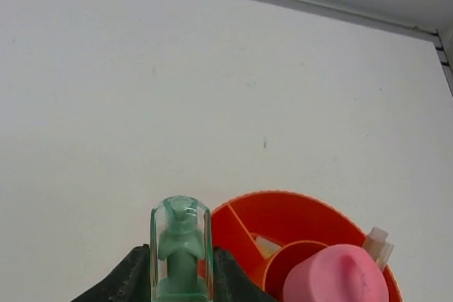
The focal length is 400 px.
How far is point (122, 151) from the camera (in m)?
0.354
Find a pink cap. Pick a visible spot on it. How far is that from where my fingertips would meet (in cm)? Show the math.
Where the fingertips would meet: pixel (182, 259), depth ≈ 14.9 cm
Pink cap: pixel (341, 281), depth ≈ 17.8 cm
Ahead = object depth - fingertip depth = 17.8 - 14.9 = 2.9 cm
Right of the fingertips ≈ 6.9 cm
Down from the fingertips ≈ 1.3 cm
Distance = √(ahead² + right² + down²) = √(2.9² + 6.9² + 1.3²) = 7.6 cm
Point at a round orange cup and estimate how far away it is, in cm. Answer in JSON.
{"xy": [295, 221], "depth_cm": 28.6}
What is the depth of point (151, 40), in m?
0.419
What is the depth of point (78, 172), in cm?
33.5
